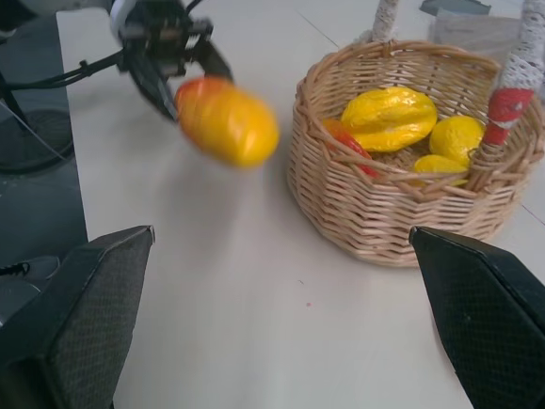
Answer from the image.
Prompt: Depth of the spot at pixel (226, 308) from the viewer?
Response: ~0.285 meters

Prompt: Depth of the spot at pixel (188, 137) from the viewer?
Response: ~0.251 meters

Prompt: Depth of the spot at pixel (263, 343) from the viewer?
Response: ~0.268 meters

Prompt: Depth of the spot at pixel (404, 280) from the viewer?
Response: ~0.298 meters

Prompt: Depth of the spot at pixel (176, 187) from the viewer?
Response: ~0.364 meters

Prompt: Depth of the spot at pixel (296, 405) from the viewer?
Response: ~0.241 meters

